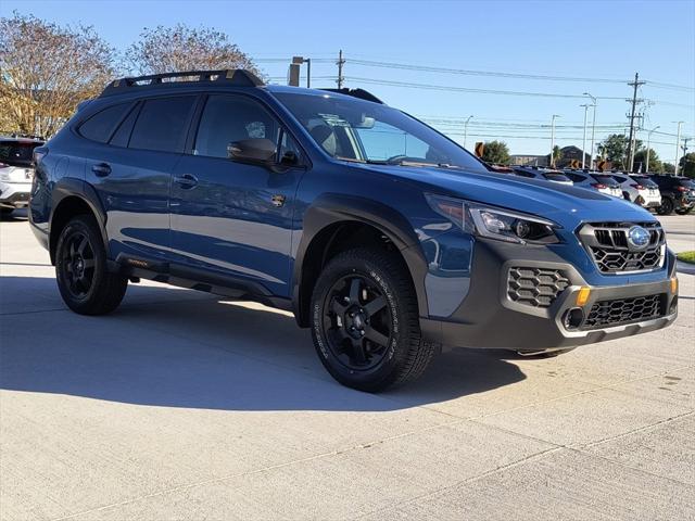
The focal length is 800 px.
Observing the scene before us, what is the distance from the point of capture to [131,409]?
4.47m

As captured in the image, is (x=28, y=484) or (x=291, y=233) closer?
(x=28, y=484)

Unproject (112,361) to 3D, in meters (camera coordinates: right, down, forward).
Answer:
(-1.61, 0.69, 5.49)

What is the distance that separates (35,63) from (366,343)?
1370 inches

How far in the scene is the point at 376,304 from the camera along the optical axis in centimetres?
473

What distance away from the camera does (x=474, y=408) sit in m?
4.65

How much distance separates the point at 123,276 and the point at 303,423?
318 cm

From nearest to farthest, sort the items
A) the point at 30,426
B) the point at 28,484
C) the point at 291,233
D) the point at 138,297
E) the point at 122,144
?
the point at 28,484
the point at 30,426
the point at 291,233
the point at 122,144
the point at 138,297

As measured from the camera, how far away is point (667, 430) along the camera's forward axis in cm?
436

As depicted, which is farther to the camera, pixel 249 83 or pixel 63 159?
pixel 63 159

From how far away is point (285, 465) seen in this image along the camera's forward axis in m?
3.70

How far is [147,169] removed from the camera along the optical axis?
6246mm

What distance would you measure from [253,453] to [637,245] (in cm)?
249

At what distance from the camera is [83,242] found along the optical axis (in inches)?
276

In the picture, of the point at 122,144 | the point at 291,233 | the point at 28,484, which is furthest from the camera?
the point at 122,144

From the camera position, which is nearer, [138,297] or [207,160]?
[207,160]

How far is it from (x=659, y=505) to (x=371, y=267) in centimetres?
201

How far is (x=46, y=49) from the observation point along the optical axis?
3531 centimetres

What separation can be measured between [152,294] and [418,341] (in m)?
4.55

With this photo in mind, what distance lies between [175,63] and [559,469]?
37.3 metres

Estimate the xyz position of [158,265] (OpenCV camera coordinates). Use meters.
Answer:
(-1.46, 0.04, 6.17)

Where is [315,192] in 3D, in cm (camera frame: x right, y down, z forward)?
(-20, -42, 501)

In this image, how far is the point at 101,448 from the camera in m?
3.88
